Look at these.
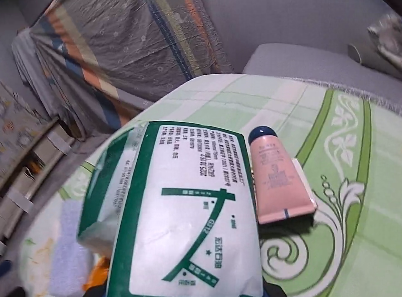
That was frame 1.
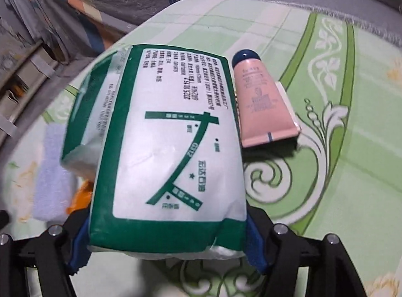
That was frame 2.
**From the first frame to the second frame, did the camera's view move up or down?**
down

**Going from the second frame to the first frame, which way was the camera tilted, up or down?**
up

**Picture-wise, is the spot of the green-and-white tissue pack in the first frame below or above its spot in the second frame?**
below

